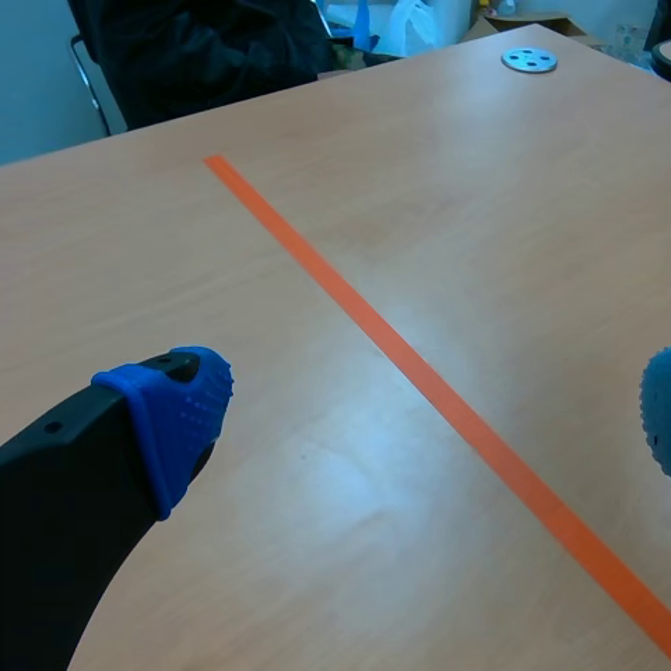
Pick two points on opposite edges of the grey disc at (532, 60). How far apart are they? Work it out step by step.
Actual size ≈ 7.4 cm
Opposite edges: (502, 60), (555, 60)
Size in pixels = 555 - 502 = 53 px
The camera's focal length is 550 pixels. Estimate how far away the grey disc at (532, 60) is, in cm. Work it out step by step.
Distance from the camera = focal length · actual size / size in pixels = 550 · 7.4 / 53 = 76.8 cm
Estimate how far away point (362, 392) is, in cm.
37.7
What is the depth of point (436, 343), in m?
0.408
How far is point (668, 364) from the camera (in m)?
0.097
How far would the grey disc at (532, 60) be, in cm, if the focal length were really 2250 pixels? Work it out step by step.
Distance from the camera = focal length · actual size / size in pixels = 2250 · 7.4 / 53 = 314.2 cm
